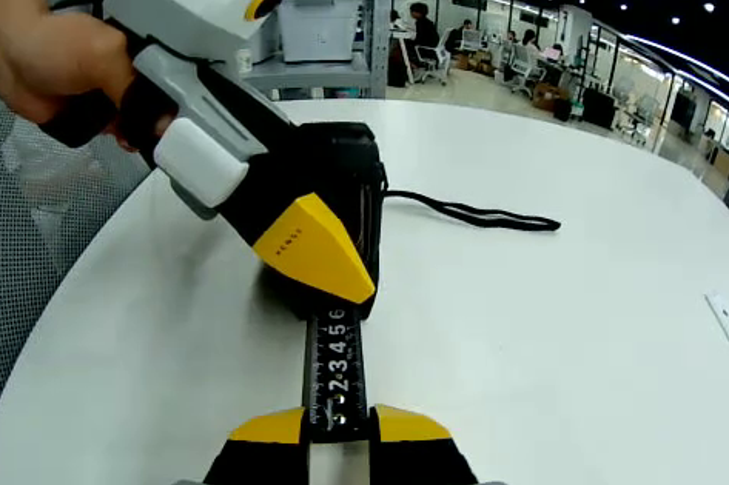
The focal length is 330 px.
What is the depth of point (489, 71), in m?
4.522
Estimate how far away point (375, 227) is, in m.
0.141
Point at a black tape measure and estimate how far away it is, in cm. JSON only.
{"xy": [335, 401], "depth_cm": 11.5}
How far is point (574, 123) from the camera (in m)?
3.240
